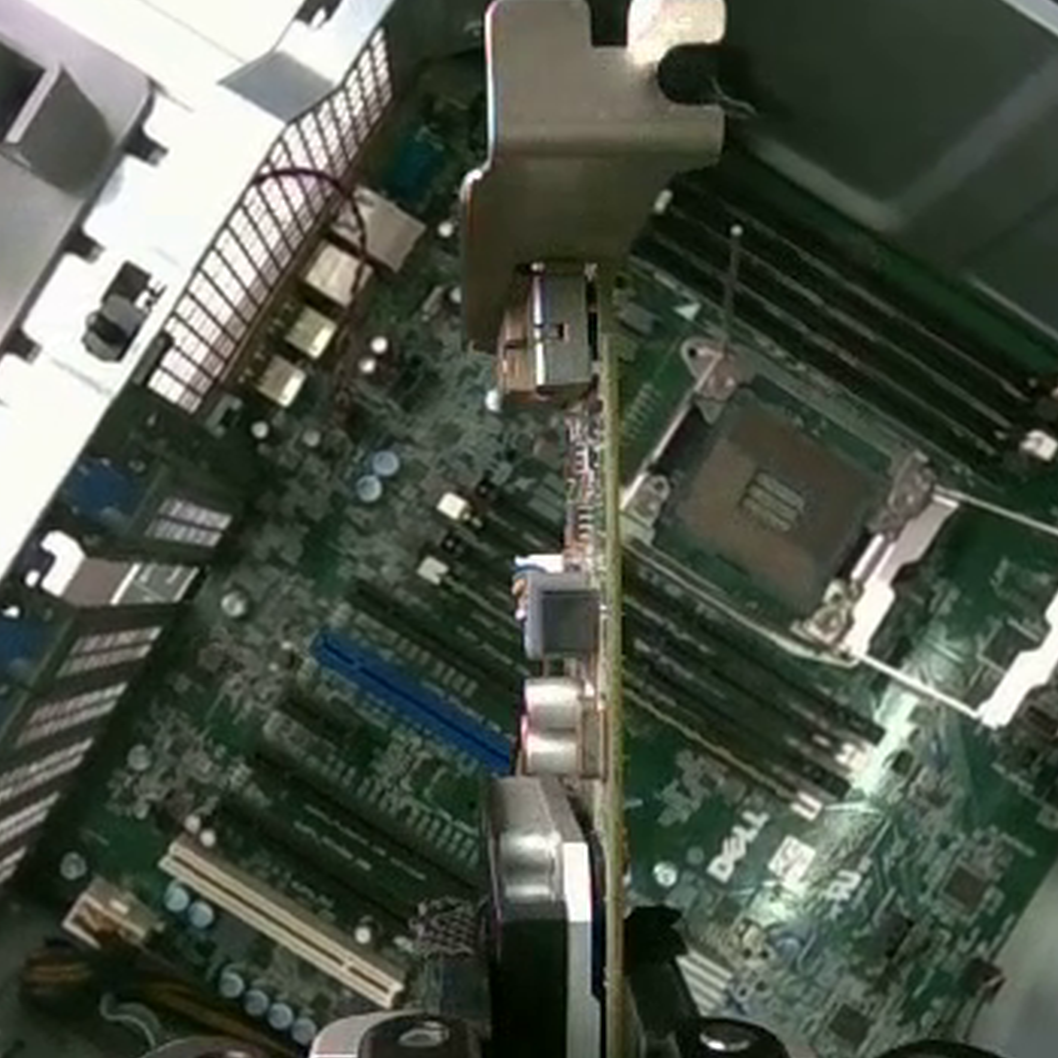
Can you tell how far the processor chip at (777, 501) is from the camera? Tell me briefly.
That's 38.5 centimetres.
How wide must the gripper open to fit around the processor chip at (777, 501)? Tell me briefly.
I'd say 5.5 centimetres.
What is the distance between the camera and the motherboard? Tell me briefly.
I'd say 38.7 centimetres.
